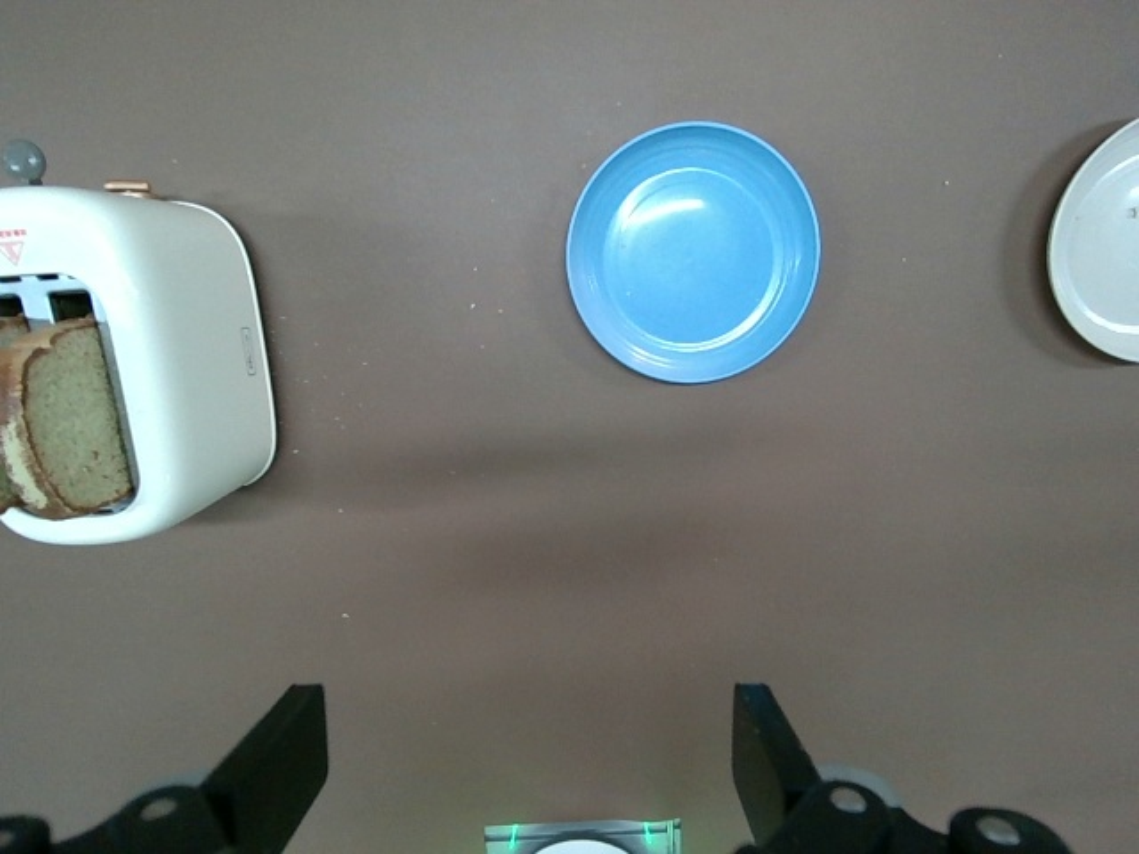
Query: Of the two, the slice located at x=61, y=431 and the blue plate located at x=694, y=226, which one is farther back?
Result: blue plate
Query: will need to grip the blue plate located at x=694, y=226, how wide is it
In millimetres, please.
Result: 199
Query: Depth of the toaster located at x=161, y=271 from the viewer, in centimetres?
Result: 43.3
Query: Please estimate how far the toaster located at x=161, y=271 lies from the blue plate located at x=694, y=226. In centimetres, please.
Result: 38.2
